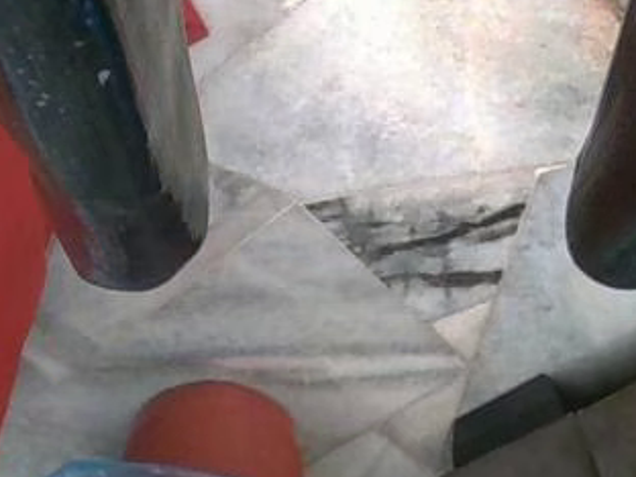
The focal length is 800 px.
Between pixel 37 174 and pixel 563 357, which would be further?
pixel 563 357

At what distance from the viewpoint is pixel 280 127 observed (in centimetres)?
70.9

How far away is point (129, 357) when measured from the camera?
2.823 feet

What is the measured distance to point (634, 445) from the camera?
28.90 inches

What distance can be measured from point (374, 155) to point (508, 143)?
0.397ft

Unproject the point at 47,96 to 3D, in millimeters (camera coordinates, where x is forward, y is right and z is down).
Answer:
(60, -20, -11)

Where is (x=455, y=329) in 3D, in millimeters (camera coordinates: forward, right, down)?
(848, 145, 97)

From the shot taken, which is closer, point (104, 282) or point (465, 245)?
point (104, 282)

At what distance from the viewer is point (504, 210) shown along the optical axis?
30.13 inches

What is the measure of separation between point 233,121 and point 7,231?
35.2 centimetres

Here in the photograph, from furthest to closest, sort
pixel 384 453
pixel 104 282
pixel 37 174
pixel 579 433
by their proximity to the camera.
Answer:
pixel 384 453 > pixel 579 433 > pixel 104 282 > pixel 37 174

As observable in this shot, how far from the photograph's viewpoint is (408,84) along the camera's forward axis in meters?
0.689

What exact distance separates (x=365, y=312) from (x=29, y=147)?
773 mm

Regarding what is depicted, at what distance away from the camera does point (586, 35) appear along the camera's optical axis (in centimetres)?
66.7

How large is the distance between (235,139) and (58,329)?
0.963 ft

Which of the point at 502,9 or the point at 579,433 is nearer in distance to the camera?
the point at 502,9

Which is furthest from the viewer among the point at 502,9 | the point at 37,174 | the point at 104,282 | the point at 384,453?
the point at 384,453

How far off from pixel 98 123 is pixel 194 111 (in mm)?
35

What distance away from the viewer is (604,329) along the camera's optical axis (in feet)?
2.799

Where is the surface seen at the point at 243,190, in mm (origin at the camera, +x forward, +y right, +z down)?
(744, -69, -43)

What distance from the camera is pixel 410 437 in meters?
0.943

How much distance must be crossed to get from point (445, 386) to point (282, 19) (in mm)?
453

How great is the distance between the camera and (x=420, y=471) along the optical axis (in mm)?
981
